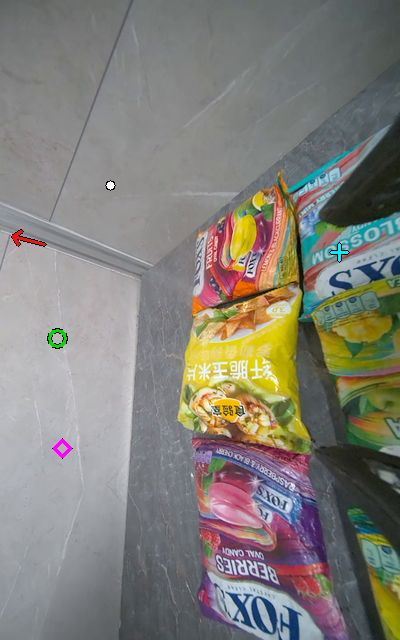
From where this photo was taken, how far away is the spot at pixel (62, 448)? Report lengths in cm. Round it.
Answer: 37
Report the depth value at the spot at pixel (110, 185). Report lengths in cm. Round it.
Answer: 37
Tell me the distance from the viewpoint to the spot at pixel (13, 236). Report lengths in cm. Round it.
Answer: 41
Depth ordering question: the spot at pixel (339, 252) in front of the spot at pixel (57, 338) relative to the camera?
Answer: yep
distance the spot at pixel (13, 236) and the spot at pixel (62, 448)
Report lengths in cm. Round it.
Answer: 39
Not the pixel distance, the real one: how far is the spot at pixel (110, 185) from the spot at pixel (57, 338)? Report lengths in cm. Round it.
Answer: 28
